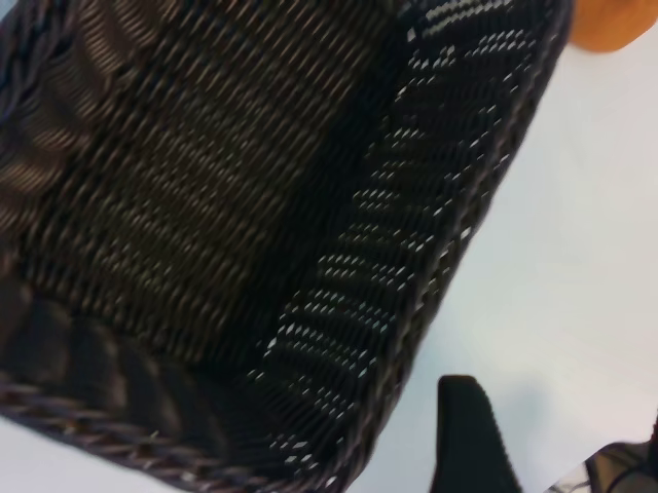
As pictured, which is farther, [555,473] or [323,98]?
[555,473]

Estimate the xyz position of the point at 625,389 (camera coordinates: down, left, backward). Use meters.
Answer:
(0.136, -0.252, -0.466)

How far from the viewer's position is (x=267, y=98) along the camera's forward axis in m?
0.29

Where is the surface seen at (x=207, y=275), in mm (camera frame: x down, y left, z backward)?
(23, 69, -284)

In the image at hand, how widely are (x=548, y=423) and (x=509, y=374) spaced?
6.4cm

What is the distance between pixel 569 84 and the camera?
1.245 ft

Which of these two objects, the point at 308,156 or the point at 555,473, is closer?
the point at 308,156

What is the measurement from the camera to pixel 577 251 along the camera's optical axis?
16.34 inches

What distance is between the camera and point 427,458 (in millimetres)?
372

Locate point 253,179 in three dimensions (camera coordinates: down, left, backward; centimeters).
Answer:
(-3.0, 4.5, -29.3)

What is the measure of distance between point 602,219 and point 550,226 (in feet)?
0.19

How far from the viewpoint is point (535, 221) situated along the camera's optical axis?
0.39 meters

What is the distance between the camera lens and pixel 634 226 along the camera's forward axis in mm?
442

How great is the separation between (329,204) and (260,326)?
0.08 metres

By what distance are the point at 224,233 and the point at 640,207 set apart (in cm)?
34.5

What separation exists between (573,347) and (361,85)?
0.27 m

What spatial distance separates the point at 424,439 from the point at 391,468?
0.03 metres

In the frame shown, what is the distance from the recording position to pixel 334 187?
309 mm

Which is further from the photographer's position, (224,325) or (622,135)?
(622,135)

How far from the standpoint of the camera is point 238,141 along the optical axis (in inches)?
11.30

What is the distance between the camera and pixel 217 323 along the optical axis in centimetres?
28.9
